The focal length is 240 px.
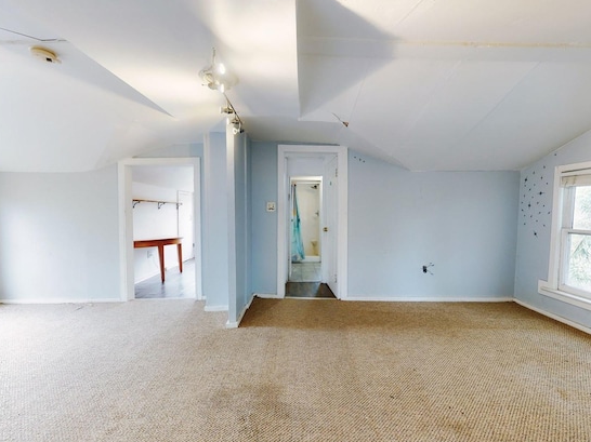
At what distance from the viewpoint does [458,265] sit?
309cm

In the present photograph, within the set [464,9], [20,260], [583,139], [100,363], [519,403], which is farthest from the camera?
[20,260]

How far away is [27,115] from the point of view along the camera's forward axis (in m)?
2.24

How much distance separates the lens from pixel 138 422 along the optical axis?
1.29 m

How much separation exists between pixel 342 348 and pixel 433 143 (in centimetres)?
221

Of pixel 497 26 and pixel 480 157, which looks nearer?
pixel 497 26

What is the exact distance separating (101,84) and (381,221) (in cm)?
307

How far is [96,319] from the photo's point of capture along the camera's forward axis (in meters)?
2.59

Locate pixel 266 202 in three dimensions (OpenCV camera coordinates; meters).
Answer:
(-0.38, -0.23, 3.18)

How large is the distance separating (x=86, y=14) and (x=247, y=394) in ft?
7.05

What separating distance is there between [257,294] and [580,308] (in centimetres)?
340

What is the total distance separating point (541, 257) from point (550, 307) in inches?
21.2

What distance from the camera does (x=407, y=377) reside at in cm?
164

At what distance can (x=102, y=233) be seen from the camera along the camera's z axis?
10.1ft

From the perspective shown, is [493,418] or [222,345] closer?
[493,418]

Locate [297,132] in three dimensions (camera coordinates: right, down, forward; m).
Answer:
(0.02, -1.00, 2.77)

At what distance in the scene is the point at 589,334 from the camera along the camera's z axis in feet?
7.24

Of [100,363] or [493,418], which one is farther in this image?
[100,363]

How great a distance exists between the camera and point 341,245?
3.12 m

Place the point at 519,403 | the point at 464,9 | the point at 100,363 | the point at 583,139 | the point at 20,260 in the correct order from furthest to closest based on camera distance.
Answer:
the point at 20,260
the point at 583,139
the point at 100,363
the point at 519,403
the point at 464,9

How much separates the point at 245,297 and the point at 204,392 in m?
1.29

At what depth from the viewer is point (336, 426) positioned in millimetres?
1254

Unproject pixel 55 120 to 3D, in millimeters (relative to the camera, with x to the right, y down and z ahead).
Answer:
(-2272, -948, 2322)
